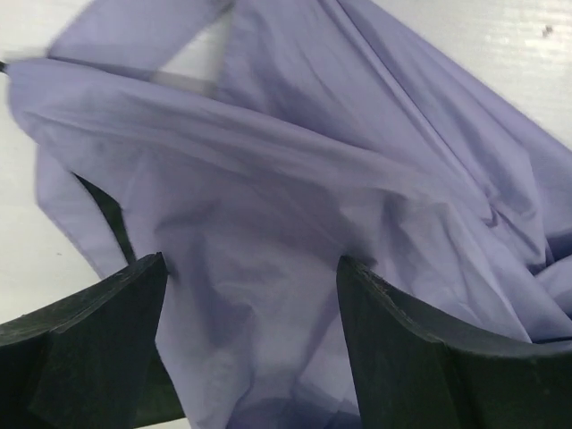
What distance is point (266, 89) from the camera at in mm? No need to be exact. Answer in JSON.

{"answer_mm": 146}

What distance is point (332, 398) from the camera at in mm? No need to be exact. Answer in JSON.

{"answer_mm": 186}

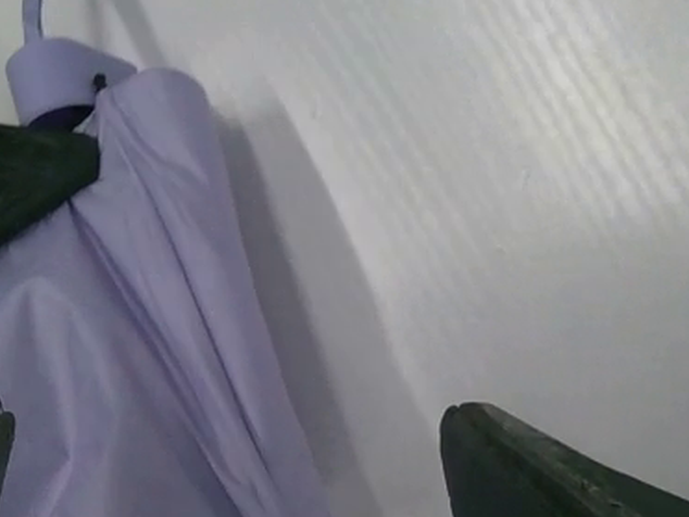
What distance is point (367, 458) from the camera at in mm? No need to be exact. Answer in JSON.

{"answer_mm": 258}

What distance is point (676, 45) from the camera at in mm? No need to be exact. Answer in JSON.

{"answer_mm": 232}

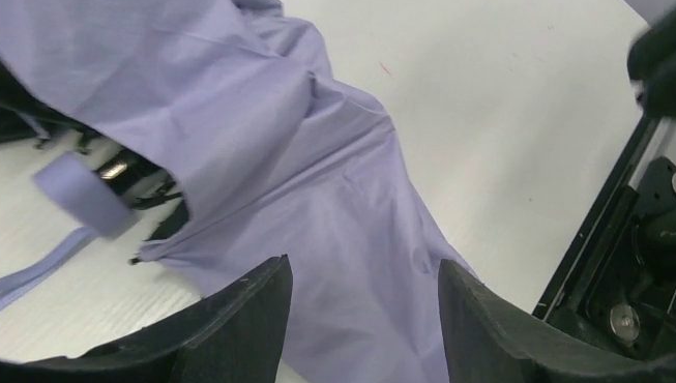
What distance is point (592, 339) from the camera at in mm? No need to be exact. Answer in JSON.

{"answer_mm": 330}

What distance is point (204, 350) from the camera at in mm? No need to be exact. Answer in JSON.

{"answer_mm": 78}

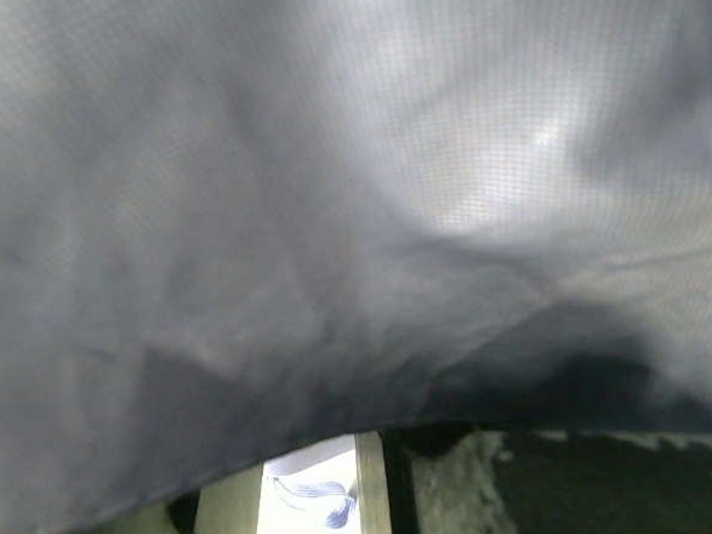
What distance is point (590, 285) from the camera at in mm? No need to be exact. Answer in JSON.

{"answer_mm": 88}

What distance is point (564, 283) from the camera at in mm? No need to be exact. Answer in JSON.

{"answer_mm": 88}

